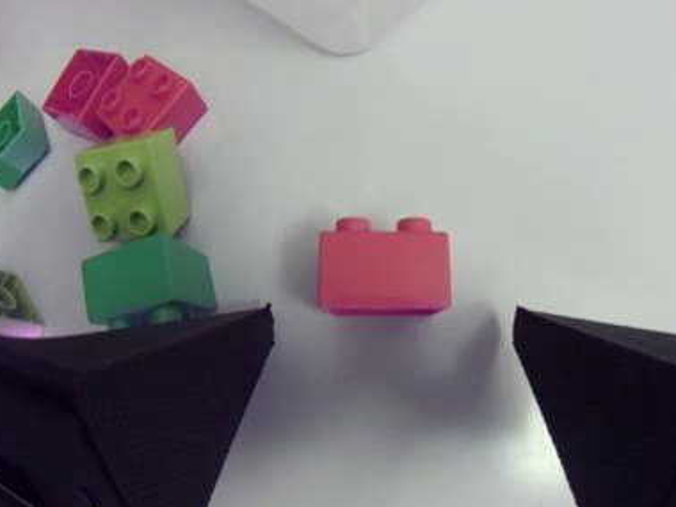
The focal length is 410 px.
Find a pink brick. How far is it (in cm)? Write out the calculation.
Location: (385, 269)
Endpoints: (319, 265), (449, 265)
Size in pixels = 449 - 319 = 130 px
Physical size: about 3.1 cm
Depth = focal length * physical size / size in pixels = 410 * 3.1 / 130 = 9.8 cm
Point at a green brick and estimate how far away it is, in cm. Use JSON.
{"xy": [127, 169], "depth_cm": 10.1}
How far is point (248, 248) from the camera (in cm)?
12.5
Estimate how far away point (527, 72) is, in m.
0.15
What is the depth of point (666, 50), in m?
0.17
